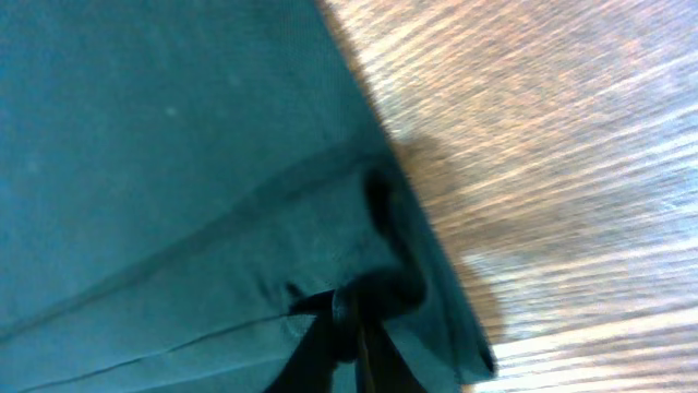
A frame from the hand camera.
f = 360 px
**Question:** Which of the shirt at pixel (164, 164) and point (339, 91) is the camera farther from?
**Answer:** The farther one is the shirt at pixel (164, 164).

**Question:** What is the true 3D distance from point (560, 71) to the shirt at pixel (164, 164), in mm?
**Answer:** It comes to 130 millimetres.

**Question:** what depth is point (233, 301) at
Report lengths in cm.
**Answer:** Roughly 14.1 centimetres from the viewpoint.

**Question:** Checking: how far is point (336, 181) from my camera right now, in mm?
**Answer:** Point (336, 181) sits about 108 millimetres away.

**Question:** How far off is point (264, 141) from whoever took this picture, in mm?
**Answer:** 113 millimetres or so.

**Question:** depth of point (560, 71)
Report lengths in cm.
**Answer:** Its depth is about 7.8 centimetres.

